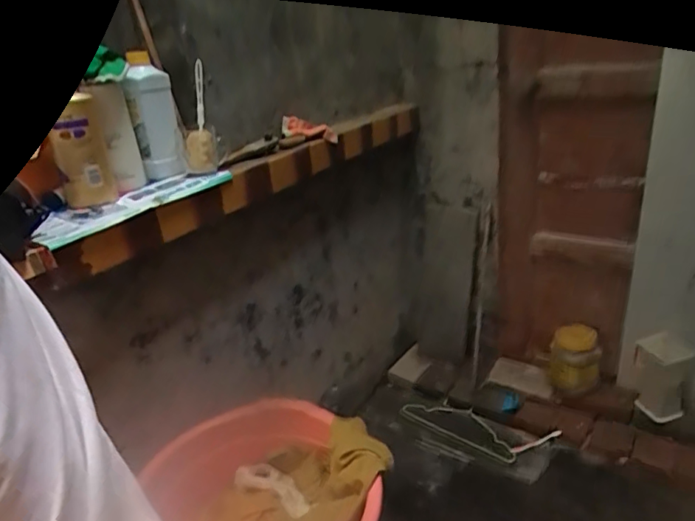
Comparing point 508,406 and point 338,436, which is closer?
point 338,436

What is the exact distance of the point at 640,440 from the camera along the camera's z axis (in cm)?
166.3

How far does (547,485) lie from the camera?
1.56 meters

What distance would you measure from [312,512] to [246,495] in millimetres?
157

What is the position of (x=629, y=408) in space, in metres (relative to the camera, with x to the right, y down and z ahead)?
(0.949, 0.497, 1.714)

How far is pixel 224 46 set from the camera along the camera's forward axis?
4.115 ft

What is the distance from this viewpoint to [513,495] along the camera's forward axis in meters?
1.56

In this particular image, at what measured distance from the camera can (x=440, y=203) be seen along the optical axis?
2025 millimetres

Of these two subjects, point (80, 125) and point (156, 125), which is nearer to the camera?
point (80, 125)

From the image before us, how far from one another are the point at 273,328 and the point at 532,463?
94.6 centimetres

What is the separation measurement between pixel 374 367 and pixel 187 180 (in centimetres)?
110.4

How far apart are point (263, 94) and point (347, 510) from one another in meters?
1.02

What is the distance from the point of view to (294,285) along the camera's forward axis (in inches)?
58.91

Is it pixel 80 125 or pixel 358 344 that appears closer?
pixel 80 125

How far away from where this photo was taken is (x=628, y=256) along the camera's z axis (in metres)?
1.63

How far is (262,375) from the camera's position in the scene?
1.42 meters

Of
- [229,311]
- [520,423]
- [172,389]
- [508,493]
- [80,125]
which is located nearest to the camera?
[80,125]

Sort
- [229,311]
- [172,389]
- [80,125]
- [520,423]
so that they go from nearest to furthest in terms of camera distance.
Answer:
[80,125], [172,389], [229,311], [520,423]

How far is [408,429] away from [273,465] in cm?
82.2

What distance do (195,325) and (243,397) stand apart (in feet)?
0.70

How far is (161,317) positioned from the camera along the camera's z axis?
109.2cm

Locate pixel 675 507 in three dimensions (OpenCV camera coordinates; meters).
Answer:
(0.937, 0.705, 1.457)

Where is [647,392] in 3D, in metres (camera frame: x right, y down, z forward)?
(0.985, 0.433, 1.676)
